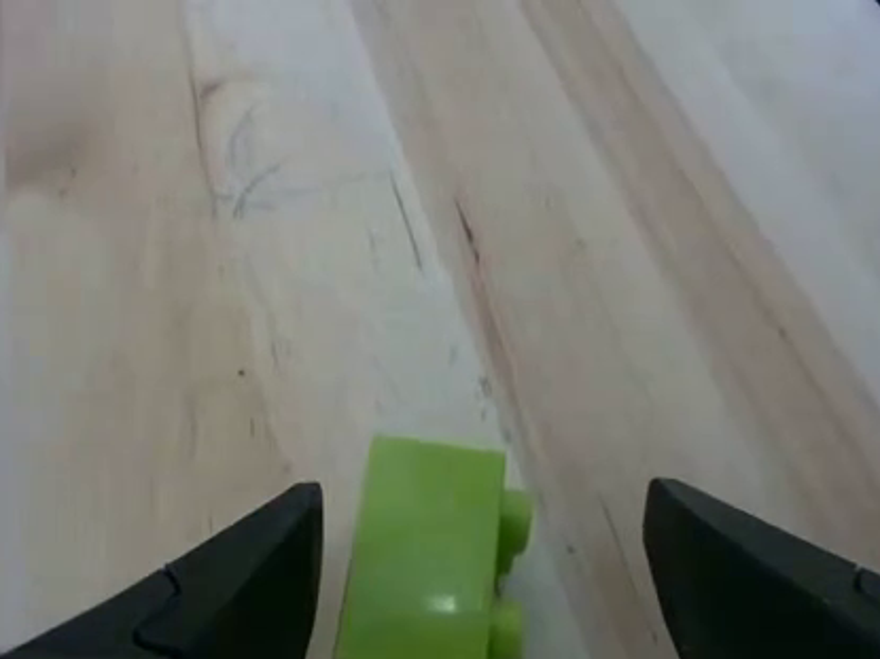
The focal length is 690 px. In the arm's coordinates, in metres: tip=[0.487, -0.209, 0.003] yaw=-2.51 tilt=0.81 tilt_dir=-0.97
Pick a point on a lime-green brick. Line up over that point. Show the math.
Lime-green brick: at (420, 568)
Spot straight below the gripper: (489, 508)
Gap right in the image ≈ -0.012 m
Gap up in the image ≈ -0.013 m
Image right, in the arm's axes = (cos(yaw), sin(yaw)) = (cos(-2.51), sin(-2.51)) = (-0.807, -0.590)
Image up, in the arm's axes = (-sin(yaw), cos(yaw)) = (0.590, -0.807)
Move = gap right * image right + gap up * image up = -0.012 * (-0.807, -0.590) + (-0.013) * (0.590, -0.807) = (0.002, 0.018) m
Target = tip + move = (0.487, -0.209) + (0.002, 0.018) = (0.489, -0.191) m
Length of the move = sqrt(0.002^2 + 0.018^2) = 0.018 m
Lined up before the move (within 0.02 m)? 0.018 < 0.02, so yes
